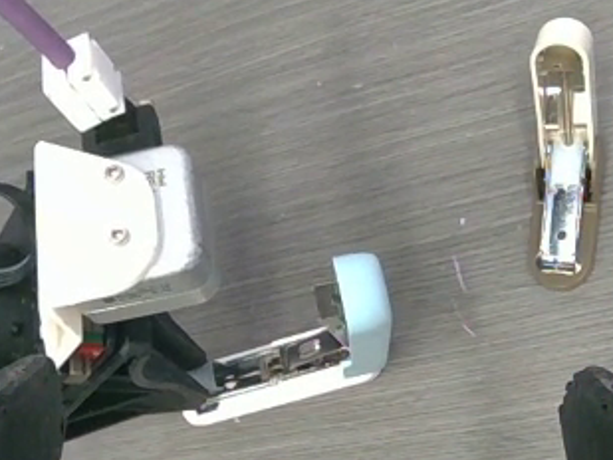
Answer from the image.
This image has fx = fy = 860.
Question: Estimate depth: the surface at (22, 334).
Answer: approx. 11.1 inches

Question: Depth to the surface at (118, 397), please.
Answer: approx. 13.7 inches

Question: How far does the surface at (562, 94) lie from the point of view of this shot?
Answer: approx. 13.5 inches

Question: I'm trying to tell which is farther from the camera, the surface at (375, 110) or the surface at (38, 373).
Answer: the surface at (375, 110)

Question: Checking: how far is the surface at (562, 94) from the surface at (22, 334)?
Answer: approx. 8.8 inches

Question: How far away from the viewer does the surface at (473, 306) sit?
Answer: approx. 15.2 inches

Question: please estimate depth for the surface at (483, 379)
Answer: approx. 14.8 inches

